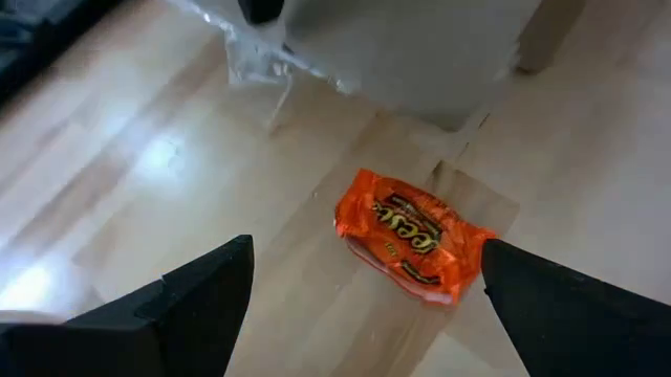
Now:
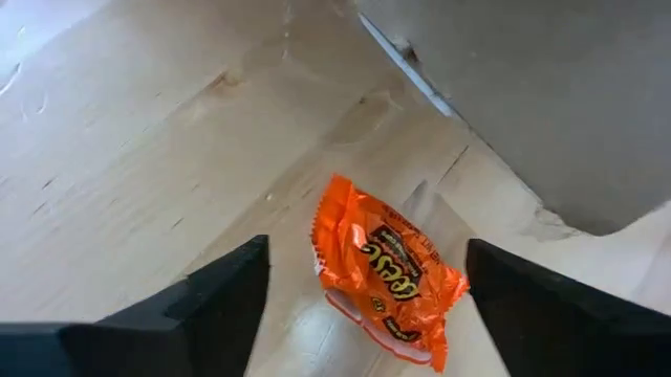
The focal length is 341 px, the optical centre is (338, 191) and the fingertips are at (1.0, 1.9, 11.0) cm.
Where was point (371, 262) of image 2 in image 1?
[385, 220]
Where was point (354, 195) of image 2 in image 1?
[372, 177]
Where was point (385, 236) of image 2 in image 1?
[395, 200]
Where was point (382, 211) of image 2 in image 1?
[394, 184]
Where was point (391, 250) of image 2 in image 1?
[403, 211]
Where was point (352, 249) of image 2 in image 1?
[365, 210]
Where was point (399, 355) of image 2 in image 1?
[424, 298]
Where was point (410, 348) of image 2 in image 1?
[432, 291]
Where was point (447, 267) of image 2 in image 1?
[469, 224]
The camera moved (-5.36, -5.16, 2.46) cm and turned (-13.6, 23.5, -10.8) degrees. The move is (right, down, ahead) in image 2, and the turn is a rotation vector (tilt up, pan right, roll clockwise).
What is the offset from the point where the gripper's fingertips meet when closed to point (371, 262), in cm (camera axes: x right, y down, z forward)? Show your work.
In image 1: (385, 220)
Lens distortion: small
Corrected for the turn = (385, 220) rotated by (13.6, -23.5, 10.8) degrees = (244, 132)
Parallax in y = 132 − 262 = -130 px
Pixels from centre = 132 − 191 = -59 px
Depth = (focal length × move down − pixels from centre × move ahead) ÷ parallax = (341 × (-5.16) − (-59) × 2.46) ÷ (-130) = (-1759.56 − (-145.14)) ÷ (-130) = -1614.42 ÷ (-130) = 12.4 cm
Right of the camera = (x − centre x) × depth ÷ focal length = (371 − 338) × 12.4 ÷ 341 = 1.2 cm
Down from the camera = (y − centre y) × depth ÷ focal length = (262 − 191) × 12.4 ÷ 341 = 2.6 cm
Offset = (right, down, depth) − fingertips = (1.2, 2.6, 12.4) − (1.0, 1.9, 11.0) = (0.2, 0.7, 1.4) cm
If I closed now, would that point be between the fingertips? maybe
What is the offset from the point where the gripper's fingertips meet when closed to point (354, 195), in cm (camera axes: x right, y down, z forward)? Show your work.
In image 1: (372, 177)
Lens distortion: small
Corrected for the turn = (372, 177) rotated by (13.6, -23.5, 10.8) degrees = (238, 84)
Parallax in x = 238 − 354 = -116 px
Pixels from centre = 238 − 338 = -100 px
Depth = (focal length × move right − pixels from centre × move ahead) ÷ parallax = (341 × (-5.36) − (-100) × 2.46) ÷ (-116) = (-1827.76 − (-246)) ÷ (-116) = -1581.76 ÷ (-116) = 13.6 cm
Right of the camera = (x − centre x) × depth ÷ focal length = (354 − 338) × 13.6 ÷ 341 = 0.6 cm
Down from the camera = (y − centre y) × depth ÷ focal length = (195 − 191) × 13.6 ÷ 341 = 0.2 cm
Offset = (right, down, depth) − fingertips = (0.6, 0.2, 13.6) − (1.0, 1.9, 11.0) = (-0.4, -1.7, 2.6) cm
If I closed now, would that point be between the fingertips? no
